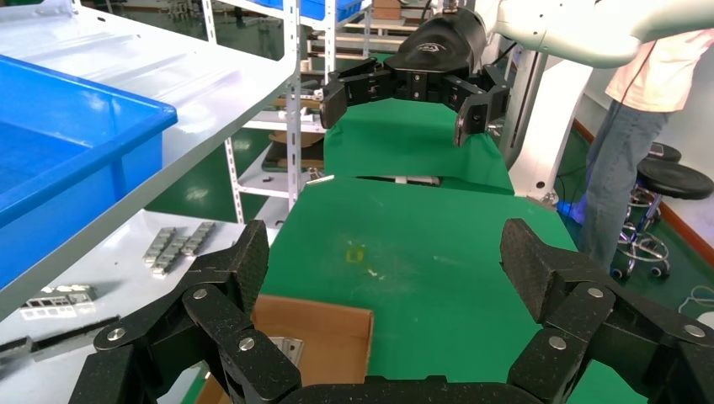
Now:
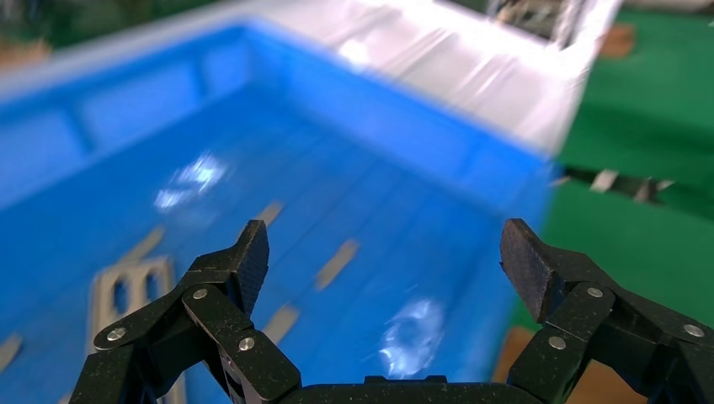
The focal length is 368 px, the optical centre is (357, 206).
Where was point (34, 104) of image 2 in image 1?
out of view
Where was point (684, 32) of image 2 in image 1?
hidden
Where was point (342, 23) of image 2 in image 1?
[52, 47]
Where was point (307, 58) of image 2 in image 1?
out of view
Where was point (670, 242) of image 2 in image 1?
[416, 208]
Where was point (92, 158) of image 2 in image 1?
out of view
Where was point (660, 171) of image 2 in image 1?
[436, 168]
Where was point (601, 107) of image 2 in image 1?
[378, 123]
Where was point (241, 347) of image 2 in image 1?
on the gripper
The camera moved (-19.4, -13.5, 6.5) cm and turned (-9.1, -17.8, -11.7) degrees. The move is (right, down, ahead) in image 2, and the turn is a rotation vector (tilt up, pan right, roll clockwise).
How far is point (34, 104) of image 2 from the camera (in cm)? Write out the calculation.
Match in image 1: out of view, so can't triangulate
Depth by eye ~ 26.9 cm
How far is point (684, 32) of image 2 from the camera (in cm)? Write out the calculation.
Match in image 1: hidden, so can't triangulate
Depth by eye ~ 149.2 cm
